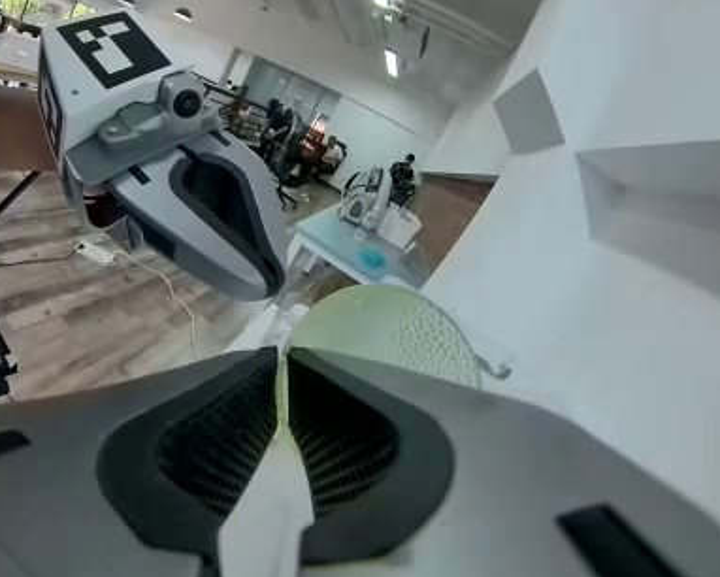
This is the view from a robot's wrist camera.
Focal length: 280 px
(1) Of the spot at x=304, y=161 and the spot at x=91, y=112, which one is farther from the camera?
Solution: the spot at x=304, y=161
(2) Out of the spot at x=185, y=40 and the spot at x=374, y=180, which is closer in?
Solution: the spot at x=374, y=180
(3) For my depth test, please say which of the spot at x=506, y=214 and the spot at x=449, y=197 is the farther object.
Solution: the spot at x=449, y=197
